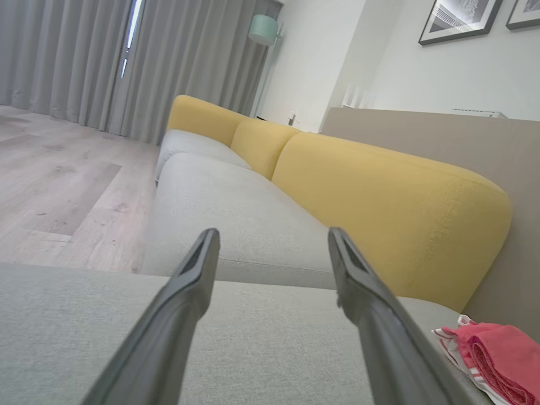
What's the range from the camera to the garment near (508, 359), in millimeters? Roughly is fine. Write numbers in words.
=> three hundred eight millimetres
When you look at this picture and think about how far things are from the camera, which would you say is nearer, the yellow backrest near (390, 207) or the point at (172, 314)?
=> the point at (172, 314)
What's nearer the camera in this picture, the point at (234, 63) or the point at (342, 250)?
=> the point at (342, 250)
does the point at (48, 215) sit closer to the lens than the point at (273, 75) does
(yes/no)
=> yes
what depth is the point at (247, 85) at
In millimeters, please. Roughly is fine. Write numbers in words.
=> three thousand four hundred eighty-eight millimetres
